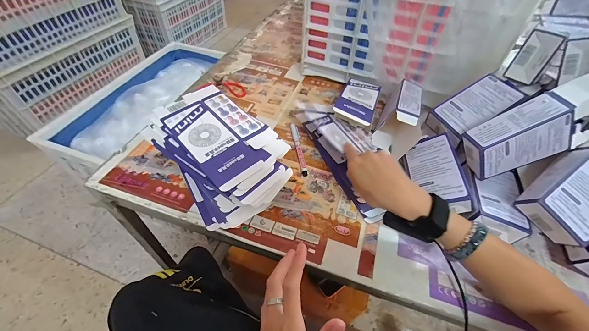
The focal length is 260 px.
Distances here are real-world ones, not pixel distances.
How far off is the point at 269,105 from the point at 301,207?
288 mm

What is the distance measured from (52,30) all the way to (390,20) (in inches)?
63.80

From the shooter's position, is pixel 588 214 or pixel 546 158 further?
pixel 546 158

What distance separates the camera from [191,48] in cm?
137.7

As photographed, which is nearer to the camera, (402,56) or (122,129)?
(402,56)

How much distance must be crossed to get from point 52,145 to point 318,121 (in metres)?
0.904

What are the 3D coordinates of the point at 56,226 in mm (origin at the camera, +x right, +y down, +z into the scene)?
(-1037, 264, 1138)

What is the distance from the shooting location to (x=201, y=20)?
2.230 m

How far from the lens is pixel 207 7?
2261 millimetres

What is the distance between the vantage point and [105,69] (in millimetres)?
1569

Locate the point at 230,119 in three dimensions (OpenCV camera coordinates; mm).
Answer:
(-110, -79, 451)

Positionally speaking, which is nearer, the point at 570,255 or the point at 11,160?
the point at 570,255

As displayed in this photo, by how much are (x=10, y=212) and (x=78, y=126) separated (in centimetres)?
59.6

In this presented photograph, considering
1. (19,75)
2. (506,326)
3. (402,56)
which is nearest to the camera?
(506,326)

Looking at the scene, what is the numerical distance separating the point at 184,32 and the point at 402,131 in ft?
7.052

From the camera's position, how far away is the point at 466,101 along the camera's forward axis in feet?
1.549

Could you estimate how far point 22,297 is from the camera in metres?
0.957

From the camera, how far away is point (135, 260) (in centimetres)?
105.3

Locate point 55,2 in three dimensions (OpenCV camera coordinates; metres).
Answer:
(-1.160, -0.794, 1.271)

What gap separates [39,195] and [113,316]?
1262 mm

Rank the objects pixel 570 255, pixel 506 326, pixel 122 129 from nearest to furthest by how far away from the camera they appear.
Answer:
1. pixel 506 326
2. pixel 570 255
3. pixel 122 129

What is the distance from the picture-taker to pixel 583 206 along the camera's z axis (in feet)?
1.181

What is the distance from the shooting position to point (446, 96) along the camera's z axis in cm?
60.2
